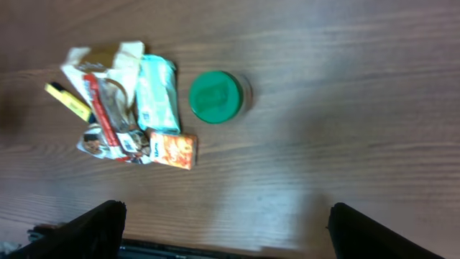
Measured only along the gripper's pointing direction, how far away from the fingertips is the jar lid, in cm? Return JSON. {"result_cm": 20.4}
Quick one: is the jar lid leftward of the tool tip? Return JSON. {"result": true}
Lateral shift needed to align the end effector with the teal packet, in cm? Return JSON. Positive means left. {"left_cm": 11.8}
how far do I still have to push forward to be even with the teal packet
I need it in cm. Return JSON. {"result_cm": 29.3}
